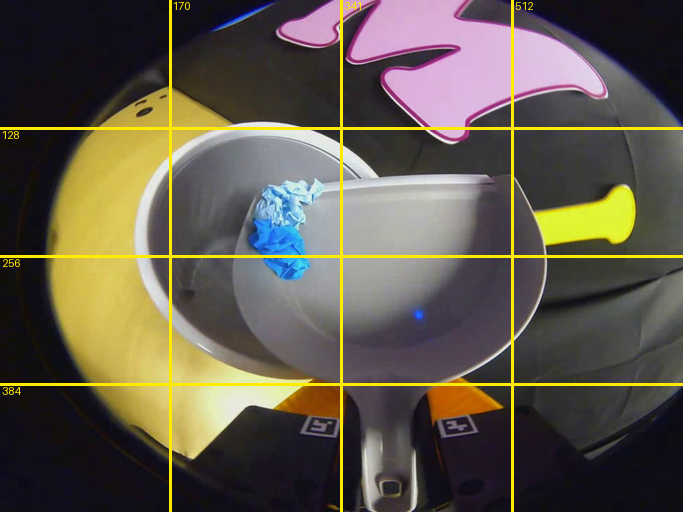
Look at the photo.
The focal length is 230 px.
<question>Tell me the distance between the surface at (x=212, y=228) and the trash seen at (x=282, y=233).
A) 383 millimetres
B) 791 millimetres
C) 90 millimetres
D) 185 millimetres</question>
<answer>C</answer>
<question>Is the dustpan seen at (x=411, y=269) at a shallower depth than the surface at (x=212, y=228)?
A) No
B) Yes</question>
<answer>B</answer>
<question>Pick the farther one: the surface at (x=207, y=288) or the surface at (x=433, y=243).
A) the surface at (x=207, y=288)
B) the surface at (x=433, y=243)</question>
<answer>A</answer>
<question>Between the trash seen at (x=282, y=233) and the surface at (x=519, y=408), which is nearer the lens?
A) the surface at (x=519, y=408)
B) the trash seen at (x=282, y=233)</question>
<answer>A</answer>
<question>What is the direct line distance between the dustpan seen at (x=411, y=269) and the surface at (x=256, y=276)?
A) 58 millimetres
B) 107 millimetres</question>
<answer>B</answer>
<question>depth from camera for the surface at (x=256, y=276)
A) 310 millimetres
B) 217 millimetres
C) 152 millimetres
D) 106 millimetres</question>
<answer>C</answer>
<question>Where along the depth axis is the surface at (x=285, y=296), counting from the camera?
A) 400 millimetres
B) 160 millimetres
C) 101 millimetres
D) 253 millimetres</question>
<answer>B</answer>
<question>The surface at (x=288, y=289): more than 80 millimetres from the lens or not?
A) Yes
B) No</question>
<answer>A</answer>
